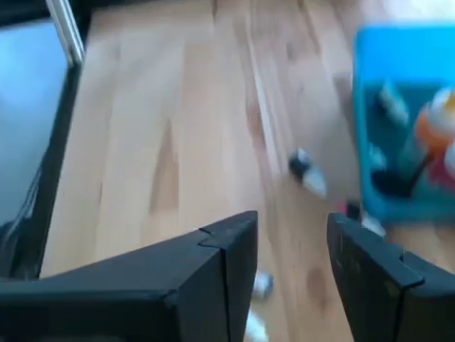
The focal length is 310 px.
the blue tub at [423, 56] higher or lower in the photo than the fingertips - higher
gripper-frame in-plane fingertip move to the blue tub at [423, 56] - right 0.150 metres, then up 0.056 metres
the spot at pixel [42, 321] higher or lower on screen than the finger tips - lower
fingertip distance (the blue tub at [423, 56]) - 0.292 metres
